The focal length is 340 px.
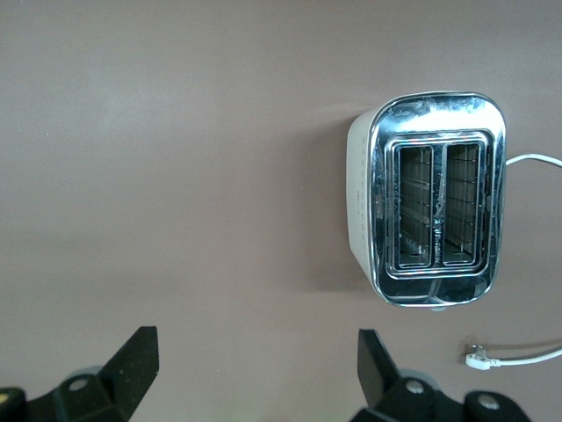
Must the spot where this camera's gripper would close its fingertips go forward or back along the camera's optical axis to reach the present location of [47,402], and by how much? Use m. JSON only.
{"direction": "back", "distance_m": 0.062}

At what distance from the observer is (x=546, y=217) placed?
564mm

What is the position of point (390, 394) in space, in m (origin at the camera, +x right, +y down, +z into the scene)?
(0.032, 0.055, 0.102)

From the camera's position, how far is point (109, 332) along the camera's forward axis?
61.0 cm

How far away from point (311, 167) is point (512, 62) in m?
0.349

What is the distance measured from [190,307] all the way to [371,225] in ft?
1.215

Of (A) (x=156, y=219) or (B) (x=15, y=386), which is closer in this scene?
(A) (x=156, y=219)

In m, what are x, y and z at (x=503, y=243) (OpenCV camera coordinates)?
(0.376, 0.054, 0.574)

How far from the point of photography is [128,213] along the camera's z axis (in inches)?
22.46

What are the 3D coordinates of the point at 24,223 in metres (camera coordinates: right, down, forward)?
(-0.443, 0.019, 0.575)

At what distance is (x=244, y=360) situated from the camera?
61.8cm

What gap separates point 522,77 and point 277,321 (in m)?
0.561

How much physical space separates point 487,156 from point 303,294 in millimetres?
356

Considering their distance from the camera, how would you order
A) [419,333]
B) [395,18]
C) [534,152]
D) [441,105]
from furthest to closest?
[419,333], [534,152], [395,18], [441,105]

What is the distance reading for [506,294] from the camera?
58.9 centimetres

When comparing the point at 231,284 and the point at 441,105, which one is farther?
the point at 231,284

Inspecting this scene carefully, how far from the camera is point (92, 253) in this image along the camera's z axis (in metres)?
0.584

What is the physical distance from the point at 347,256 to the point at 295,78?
0.302 meters

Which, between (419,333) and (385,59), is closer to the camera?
(385,59)

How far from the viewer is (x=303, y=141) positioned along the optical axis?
54.7 centimetres

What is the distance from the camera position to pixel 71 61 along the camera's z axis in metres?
0.528

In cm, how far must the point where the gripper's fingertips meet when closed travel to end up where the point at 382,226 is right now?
26.3

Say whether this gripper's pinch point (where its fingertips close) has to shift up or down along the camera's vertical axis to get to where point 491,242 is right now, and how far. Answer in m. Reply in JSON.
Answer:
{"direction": "up", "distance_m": 0.025}

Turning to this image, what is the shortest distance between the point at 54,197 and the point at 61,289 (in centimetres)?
16.5

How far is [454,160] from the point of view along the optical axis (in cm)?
42.2

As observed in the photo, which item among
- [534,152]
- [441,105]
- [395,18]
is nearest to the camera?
[441,105]

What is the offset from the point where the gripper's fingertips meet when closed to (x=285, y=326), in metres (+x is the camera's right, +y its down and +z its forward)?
(0.015, 0.144, 0.441)
